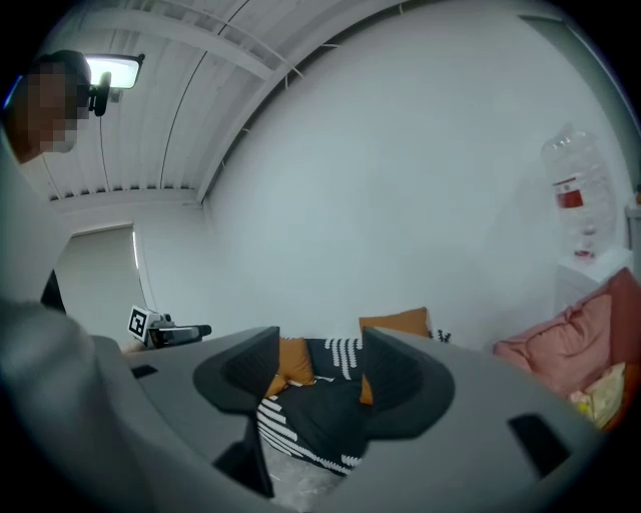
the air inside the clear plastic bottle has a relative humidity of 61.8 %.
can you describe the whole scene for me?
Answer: a wide fisheye camera looks out over a grey gripper with black pads into a room with plain white walls and a ribbed white ceiling. between and behind the jaws there's a black and white patterned fabric seat with orange-brown cushions, and on the right there's a pink cushion or cloth below a clear plastic bottle. at the left, a person with a blurred face is partly visible, along with a handheld device carrying a black and white square marker.
Find the distance between the spot at pixel (187, 317) and the camera. Report lengths in centimeters.
Answer: 133.1
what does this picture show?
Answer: it's a fisheye view past a gripper's grey jaws into a white-walled room with cushions, a dark patterned fabric seat and a person at the left edge.
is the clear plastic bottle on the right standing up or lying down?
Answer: it's standing upright.
The spot at pixel (420, 192) closer than the spot at pixel (321, 155)?
Answer: yes
Find the depth of the large pillow at pixel (401, 323). Report lengths in centimeters.
Answer: 69.2
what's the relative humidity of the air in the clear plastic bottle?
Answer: it's 61.8 %.
